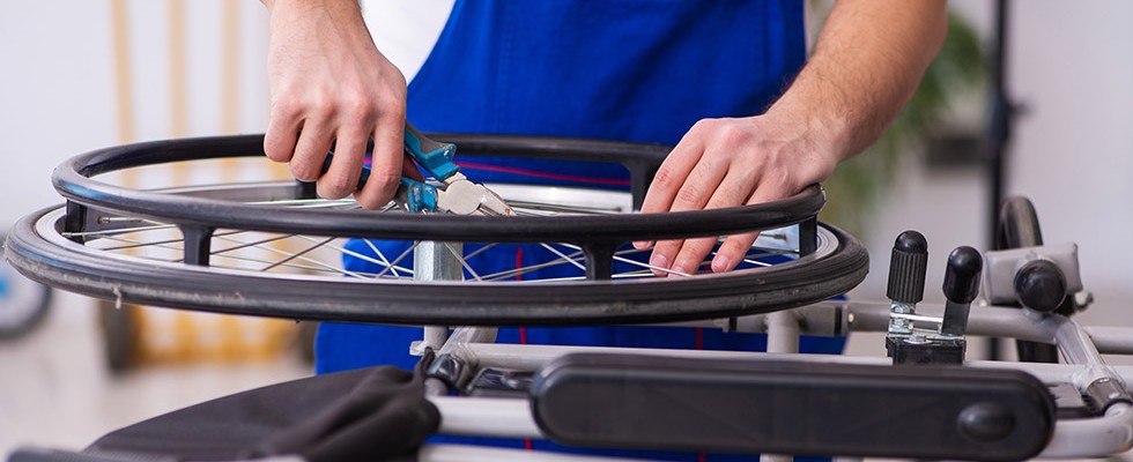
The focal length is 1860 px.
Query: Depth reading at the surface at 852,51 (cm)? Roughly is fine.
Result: 159cm.
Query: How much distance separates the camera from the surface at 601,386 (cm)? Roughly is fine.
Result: 105cm.
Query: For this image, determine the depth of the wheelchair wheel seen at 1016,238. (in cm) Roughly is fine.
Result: 161cm.
